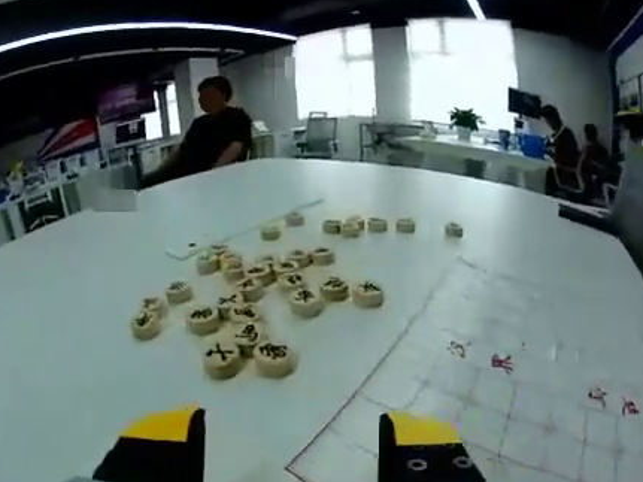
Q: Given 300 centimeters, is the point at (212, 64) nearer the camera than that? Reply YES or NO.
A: NO
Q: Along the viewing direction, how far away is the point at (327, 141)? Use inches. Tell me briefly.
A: Relative to the camera, the point at (327, 141) sits at a depth of 169.5 inches.
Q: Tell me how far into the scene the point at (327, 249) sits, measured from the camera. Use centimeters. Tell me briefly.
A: From the viewpoint of this photo, the point at (327, 249) is 34.0 centimeters away.
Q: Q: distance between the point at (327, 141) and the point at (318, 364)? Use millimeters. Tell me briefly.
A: The straight-line distance between the point at (327, 141) and the point at (318, 364) is 4371 millimeters.
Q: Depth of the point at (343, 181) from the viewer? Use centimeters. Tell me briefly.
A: The point at (343, 181) appears at a camera distance of 72.8 centimeters.
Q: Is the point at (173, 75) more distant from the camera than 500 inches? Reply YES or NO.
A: NO
